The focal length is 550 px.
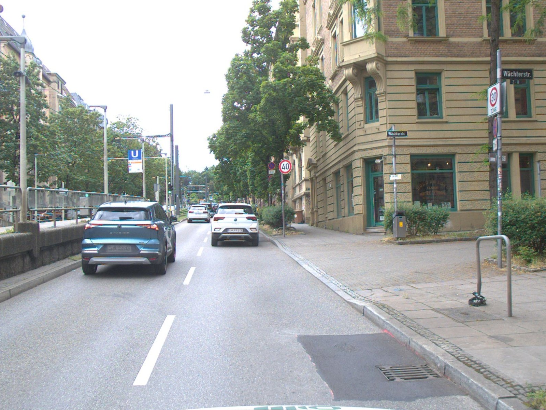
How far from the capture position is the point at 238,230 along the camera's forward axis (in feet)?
64.3

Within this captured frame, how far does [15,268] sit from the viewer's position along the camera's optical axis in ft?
34.4

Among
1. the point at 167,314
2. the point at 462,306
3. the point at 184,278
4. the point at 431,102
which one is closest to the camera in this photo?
the point at 462,306

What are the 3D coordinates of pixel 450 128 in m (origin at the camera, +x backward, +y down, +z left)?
(-23.20, -3.05, -7.45)

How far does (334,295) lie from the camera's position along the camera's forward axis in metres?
9.31

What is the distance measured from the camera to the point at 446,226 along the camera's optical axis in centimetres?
2282

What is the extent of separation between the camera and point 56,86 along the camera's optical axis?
3019 inches

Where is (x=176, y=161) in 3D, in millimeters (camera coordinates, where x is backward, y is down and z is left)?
(-56191, -4191, 9813)

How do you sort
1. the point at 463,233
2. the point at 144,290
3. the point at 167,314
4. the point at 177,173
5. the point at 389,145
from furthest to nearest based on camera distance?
the point at 177,173, the point at 389,145, the point at 463,233, the point at 144,290, the point at 167,314

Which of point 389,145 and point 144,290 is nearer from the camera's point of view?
point 144,290

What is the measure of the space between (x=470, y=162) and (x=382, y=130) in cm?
378

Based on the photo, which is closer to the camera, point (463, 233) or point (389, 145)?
point (463, 233)

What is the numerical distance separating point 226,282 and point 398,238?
9.23 m

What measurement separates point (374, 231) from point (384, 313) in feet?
52.7

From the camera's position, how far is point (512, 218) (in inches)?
436

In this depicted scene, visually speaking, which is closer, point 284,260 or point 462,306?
point 462,306

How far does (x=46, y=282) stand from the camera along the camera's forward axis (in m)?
10.7

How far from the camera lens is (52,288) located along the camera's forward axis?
10096 mm

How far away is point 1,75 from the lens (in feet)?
162

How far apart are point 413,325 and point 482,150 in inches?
590

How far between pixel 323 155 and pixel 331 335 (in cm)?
2526

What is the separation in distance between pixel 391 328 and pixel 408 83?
59.3 ft

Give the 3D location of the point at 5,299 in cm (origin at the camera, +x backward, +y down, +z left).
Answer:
(-874, 143, 425)
